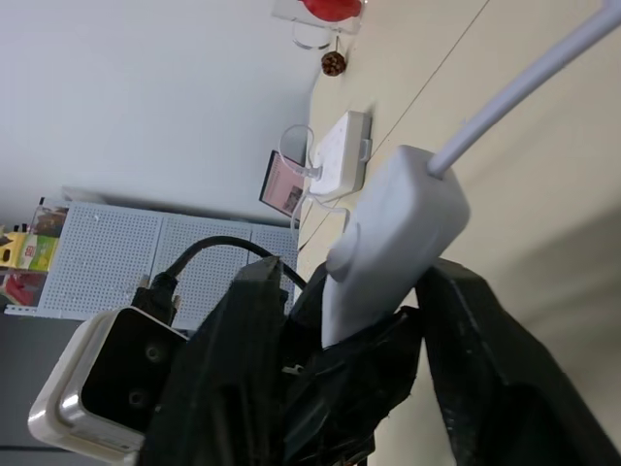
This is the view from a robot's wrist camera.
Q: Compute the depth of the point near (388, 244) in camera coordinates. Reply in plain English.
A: Seen from the camera, the point near (388, 244) lies at a depth of 0.075 m.
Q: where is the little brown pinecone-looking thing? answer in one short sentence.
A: it's on the pale tabletop, near the wall.
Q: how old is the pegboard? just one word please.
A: unknown
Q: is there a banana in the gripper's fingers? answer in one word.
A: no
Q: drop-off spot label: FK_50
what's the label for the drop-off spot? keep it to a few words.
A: it's FK_50
